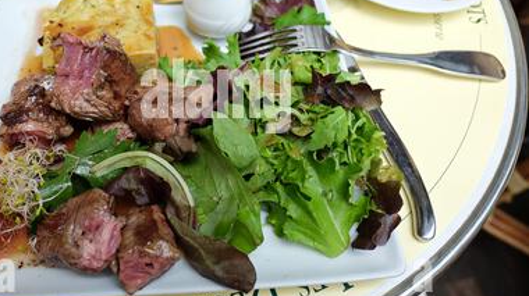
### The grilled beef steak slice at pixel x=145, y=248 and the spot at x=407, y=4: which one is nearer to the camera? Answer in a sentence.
For the grilled beef steak slice at pixel x=145, y=248 versus the spot at x=407, y=4, closer to the camera is the grilled beef steak slice at pixel x=145, y=248.

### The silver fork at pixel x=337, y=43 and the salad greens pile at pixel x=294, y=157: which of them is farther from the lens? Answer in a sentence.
Between the silver fork at pixel x=337, y=43 and the salad greens pile at pixel x=294, y=157, the object deeper in the scene is the silver fork.

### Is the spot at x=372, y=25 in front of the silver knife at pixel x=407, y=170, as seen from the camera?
No

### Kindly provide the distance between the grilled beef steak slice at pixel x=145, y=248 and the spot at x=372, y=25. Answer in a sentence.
The distance of the grilled beef steak slice at pixel x=145, y=248 from the spot at x=372, y=25 is about 25.1 cm.

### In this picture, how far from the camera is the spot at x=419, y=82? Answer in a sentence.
Along the camera's viewing axis, the spot at x=419, y=82 is 55.5 cm out.

